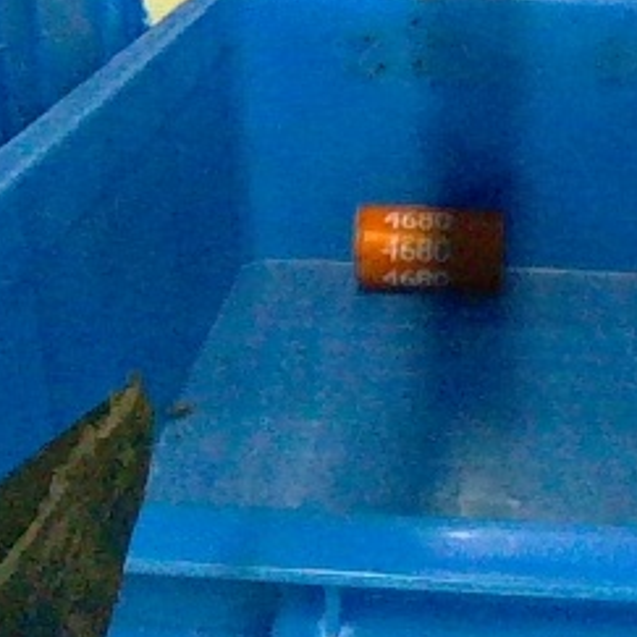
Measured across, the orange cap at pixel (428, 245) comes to 4.2 centimetres.
